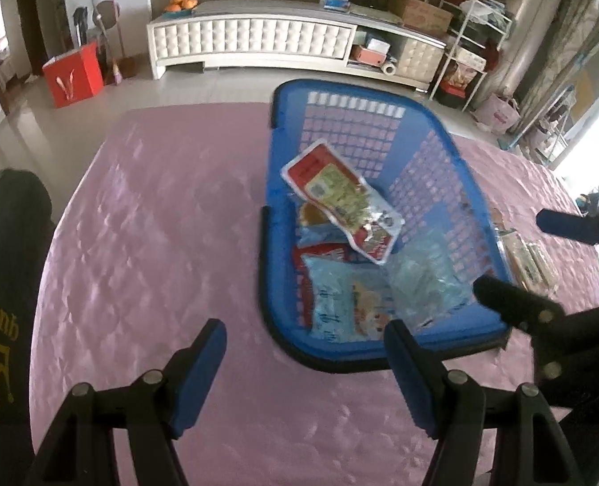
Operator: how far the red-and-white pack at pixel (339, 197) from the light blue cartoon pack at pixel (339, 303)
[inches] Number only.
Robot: 4.6
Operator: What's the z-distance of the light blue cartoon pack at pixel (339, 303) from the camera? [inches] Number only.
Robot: 8.6
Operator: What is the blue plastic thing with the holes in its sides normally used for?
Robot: It is a basket, normally used for holding and carrying things.
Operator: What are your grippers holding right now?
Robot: Nothing
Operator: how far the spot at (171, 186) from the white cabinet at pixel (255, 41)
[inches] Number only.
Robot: 51.8
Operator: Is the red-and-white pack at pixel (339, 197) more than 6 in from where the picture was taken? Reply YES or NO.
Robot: YES
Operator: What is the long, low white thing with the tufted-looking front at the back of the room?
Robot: It is a low white cabinet with padded-looking panels.
